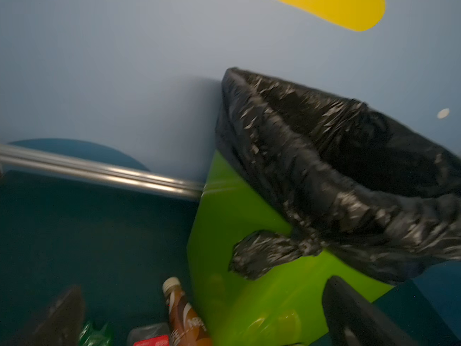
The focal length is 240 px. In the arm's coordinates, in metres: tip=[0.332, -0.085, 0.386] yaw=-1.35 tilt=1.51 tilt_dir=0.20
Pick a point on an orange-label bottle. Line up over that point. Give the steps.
Orange-label bottle: pixel (188, 332)
Spot straight below the gripper: below the image
Gap right in the image: about 0.083 m
Gap up in the image: about 0.137 m
Image right, in the arm's axes = (cos(yaw), sin(yaw)) = (cos(-1.35), sin(-1.35)) = (0.219, -0.976)
Image up, in the arm's axes = (-sin(yaw), cos(yaw)) = (0.976, 0.219)
Move = gap right * image right + gap up * image up = 0.083 * (0.219, -0.976) + 0.137 * (0.976, 0.219) = (0.152, -0.051) m
Target = tip + move = (0.332, -0.085) + (0.152, -0.051) = (0.484, -0.136) m
Distance to move = sqrt(0.152^2 + (-0.051)^2) = 0.160 m
Lined up to begin with (within 0.02 m)? 0.160 >= 0.02, so no
